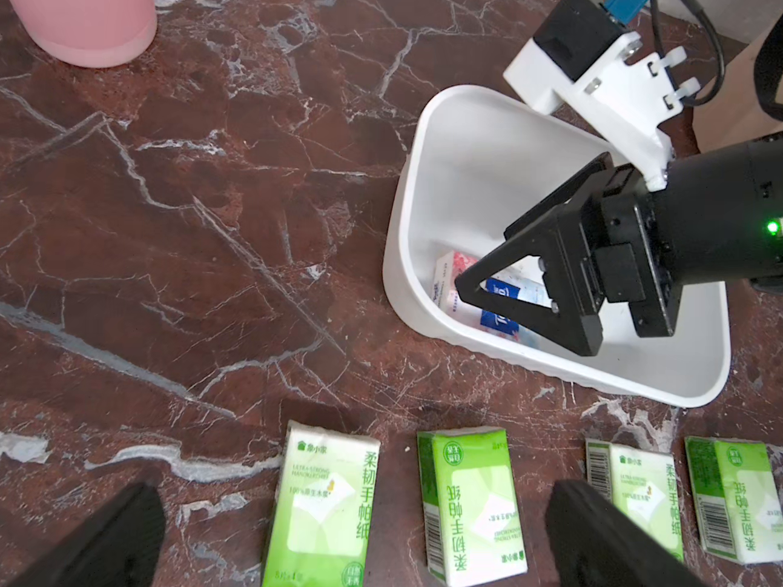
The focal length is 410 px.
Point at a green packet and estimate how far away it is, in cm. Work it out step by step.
Location: (317, 547)
Edge pixels: (275, 507), (370, 520)
Size in the image = sqrt((370 - 275)^2 + (520 - 507)^2) = 96 px
Real size ≈ 5.0 cm
Depth = focal length * real size / size in the image = 410 * 5.0 / 96 = 21.4 cm
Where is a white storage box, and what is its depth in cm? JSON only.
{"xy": [495, 153], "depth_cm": 30.7}
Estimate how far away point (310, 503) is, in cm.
21.1
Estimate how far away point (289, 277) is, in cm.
27.2
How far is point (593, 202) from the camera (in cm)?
18.7
